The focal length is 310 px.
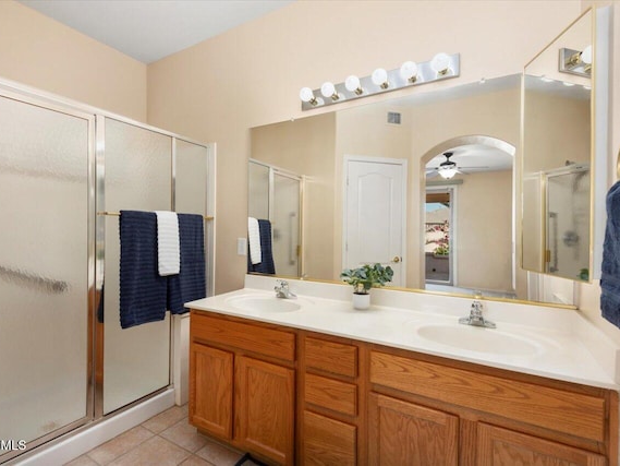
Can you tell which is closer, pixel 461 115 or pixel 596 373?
pixel 596 373

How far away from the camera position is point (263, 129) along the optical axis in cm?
216

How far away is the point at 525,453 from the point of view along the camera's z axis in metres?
1.01

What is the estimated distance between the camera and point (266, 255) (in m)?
2.17

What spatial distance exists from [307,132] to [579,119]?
132 centimetres

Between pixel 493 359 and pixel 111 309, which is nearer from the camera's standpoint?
pixel 493 359

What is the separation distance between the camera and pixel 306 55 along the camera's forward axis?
6.60 feet

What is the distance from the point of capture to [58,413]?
1.67 metres

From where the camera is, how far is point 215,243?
2.38m

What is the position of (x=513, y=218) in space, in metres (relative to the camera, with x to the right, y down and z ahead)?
(0.95, -0.07, 1.50)

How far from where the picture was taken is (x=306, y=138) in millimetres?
2008

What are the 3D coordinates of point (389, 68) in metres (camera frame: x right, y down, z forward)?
(0.44, -0.91, 1.76)

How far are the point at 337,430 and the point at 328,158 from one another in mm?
1409

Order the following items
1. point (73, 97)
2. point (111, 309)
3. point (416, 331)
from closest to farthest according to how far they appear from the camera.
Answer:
point (416, 331) < point (111, 309) < point (73, 97)

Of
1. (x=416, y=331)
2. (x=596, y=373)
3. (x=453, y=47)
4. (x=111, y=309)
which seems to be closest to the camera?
(x=596, y=373)

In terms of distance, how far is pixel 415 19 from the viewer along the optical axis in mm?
1688

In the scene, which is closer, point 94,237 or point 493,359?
point 493,359

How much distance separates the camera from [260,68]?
2181 mm

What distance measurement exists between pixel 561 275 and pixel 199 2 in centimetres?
247

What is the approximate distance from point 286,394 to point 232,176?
152cm

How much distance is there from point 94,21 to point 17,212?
1552mm

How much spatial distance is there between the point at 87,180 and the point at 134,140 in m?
0.41

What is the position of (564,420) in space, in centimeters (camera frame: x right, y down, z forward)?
(76, 56, 97)
